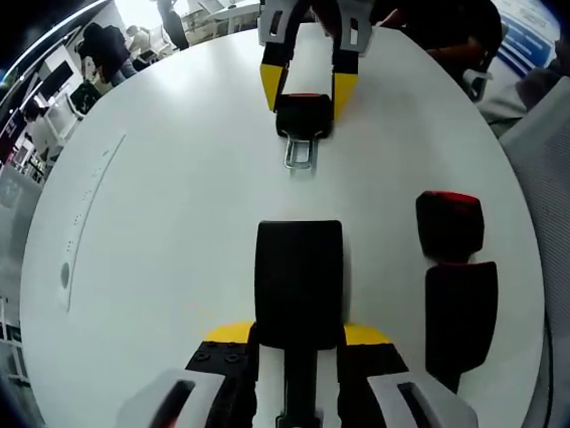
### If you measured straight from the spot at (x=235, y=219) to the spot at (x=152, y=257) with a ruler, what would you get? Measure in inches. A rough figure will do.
Looks like 4 inches.

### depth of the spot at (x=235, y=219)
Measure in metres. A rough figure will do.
Somewhere near 0.17 metres.

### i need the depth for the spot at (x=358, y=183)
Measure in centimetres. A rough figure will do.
Roughly 17 centimetres.

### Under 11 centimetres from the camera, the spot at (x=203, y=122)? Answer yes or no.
no

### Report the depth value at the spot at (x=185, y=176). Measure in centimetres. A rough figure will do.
Roughly 20 centimetres.

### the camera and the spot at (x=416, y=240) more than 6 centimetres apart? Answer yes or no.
yes

